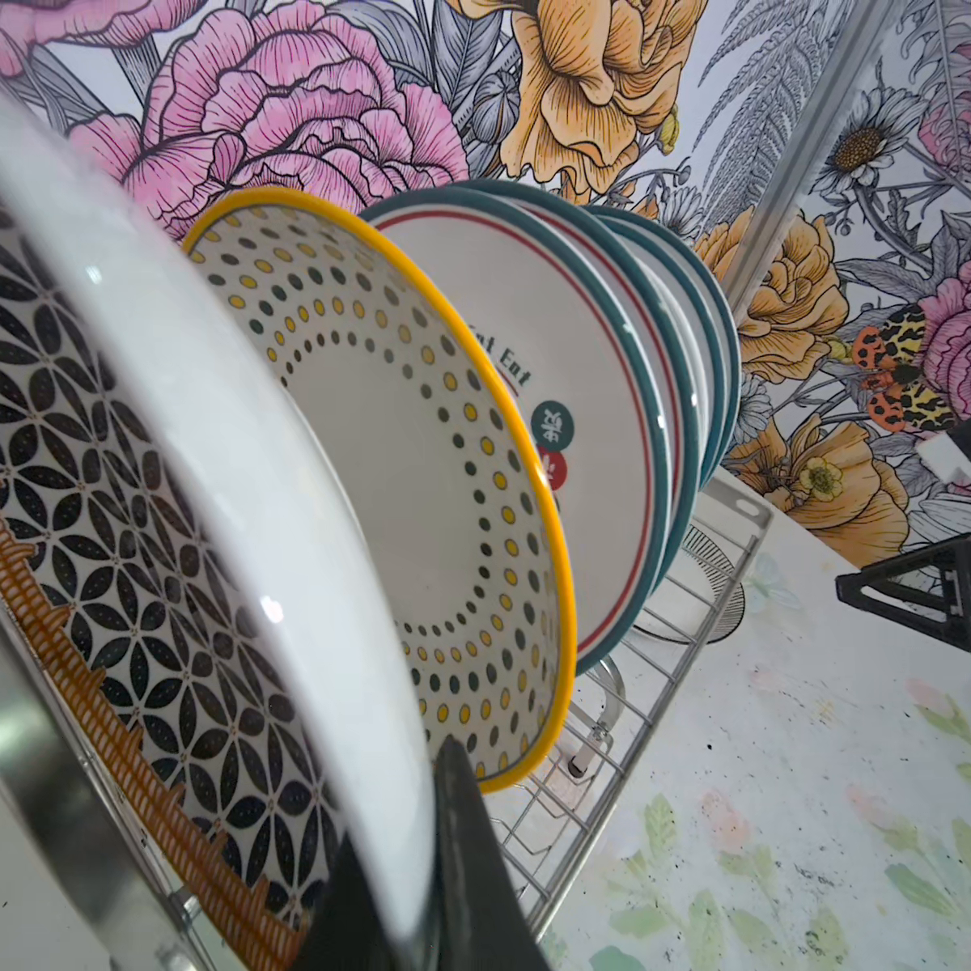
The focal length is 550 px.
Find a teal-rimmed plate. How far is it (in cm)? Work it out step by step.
Position in the image: (527, 291)
Edges: (458, 188), (650, 590)
Size in pixels = sqrt((650 - 458)**2 + (590 - 188)**2) = 445 px
Physical size ~ 15.0 cm
Depth = focal length * physical size / size in pixels = 550 * 15.0 / 445 = 18.5 cm
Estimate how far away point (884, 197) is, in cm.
68.7
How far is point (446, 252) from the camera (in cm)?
20.8
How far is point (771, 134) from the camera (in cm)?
69.7
